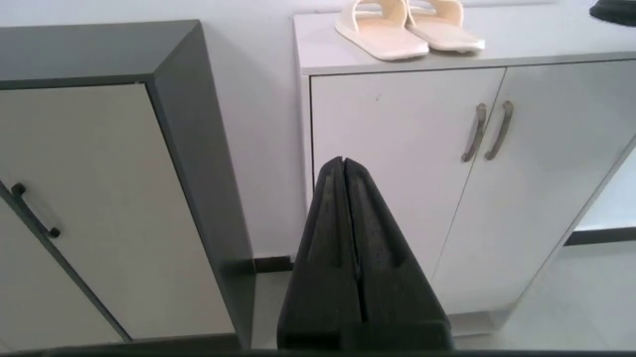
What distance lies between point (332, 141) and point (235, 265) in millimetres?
339

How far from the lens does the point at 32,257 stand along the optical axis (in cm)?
40.3

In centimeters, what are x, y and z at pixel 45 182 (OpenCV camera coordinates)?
(-28.2, -0.1, 33.4)

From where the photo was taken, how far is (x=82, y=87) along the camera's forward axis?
0.274 m

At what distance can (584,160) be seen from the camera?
385mm

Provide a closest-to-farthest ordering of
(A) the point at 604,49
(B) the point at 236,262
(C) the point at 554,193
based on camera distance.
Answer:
(A) the point at 604,49
(C) the point at 554,193
(B) the point at 236,262

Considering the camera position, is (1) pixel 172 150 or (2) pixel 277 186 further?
(2) pixel 277 186

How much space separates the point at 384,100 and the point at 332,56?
0.065m

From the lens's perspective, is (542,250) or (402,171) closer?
(402,171)

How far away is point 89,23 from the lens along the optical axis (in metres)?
0.428

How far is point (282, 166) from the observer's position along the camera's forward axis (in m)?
0.601

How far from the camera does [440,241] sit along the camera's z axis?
0.453 meters

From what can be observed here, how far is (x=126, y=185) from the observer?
341mm

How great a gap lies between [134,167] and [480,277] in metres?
0.522

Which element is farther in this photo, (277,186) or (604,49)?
(277,186)

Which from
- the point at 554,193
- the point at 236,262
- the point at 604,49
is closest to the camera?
the point at 604,49

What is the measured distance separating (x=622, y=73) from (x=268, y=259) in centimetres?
67.7

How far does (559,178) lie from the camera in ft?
1.305

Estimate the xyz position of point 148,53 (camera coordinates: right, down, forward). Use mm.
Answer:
(-166, -131, 320)

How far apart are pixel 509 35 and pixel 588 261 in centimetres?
76.6

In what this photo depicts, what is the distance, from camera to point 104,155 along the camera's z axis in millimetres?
316

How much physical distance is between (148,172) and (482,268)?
491 mm

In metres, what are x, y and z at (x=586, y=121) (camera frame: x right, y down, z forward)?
(0.301, -0.069, 0.350)
